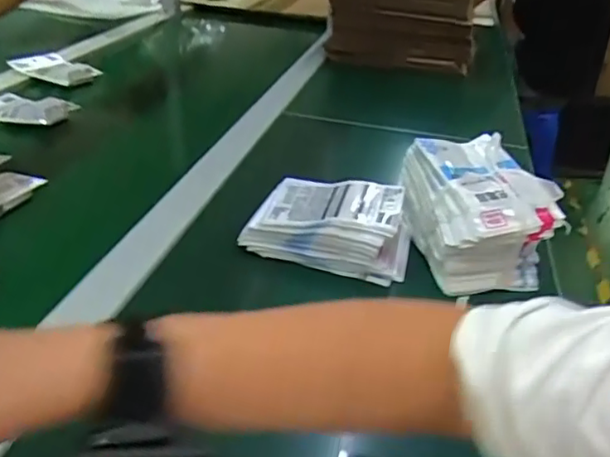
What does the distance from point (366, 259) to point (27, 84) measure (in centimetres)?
76.6

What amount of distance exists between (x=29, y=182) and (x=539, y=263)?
0.573 meters

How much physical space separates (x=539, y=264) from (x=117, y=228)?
0.853m

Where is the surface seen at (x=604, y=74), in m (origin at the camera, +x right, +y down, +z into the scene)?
(1.221, -0.627, 2.399)

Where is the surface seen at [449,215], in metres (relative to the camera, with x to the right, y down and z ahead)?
(0.139, -0.012, 0.571)

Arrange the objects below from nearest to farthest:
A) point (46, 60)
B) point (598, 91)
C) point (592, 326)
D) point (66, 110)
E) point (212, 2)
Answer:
point (592, 326)
point (66, 110)
point (46, 60)
point (212, 2)
point (598, 91)

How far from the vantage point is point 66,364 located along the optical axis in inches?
10.85

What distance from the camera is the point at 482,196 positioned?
575 mm

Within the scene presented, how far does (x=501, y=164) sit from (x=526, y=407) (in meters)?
0.381

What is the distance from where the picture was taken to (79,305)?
4.352ft

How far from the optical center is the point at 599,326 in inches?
10.92

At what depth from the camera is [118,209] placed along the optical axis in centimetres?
120.1

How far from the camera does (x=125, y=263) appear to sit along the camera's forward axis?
135.8 cm

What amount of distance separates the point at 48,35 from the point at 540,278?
141.6 centimetres

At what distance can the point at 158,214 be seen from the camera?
55.05 inches

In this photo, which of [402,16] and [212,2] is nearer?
[402,16]

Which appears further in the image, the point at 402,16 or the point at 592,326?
the point at 402,16

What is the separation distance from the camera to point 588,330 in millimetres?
280

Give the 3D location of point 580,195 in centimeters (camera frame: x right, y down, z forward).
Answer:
(120.6, -14.3, 258.0)

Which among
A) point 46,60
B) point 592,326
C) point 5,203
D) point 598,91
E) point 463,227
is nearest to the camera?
point 592,326

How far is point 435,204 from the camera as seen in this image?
1.965ft

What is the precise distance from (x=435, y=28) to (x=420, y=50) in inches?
2.06

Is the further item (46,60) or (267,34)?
(267,34)
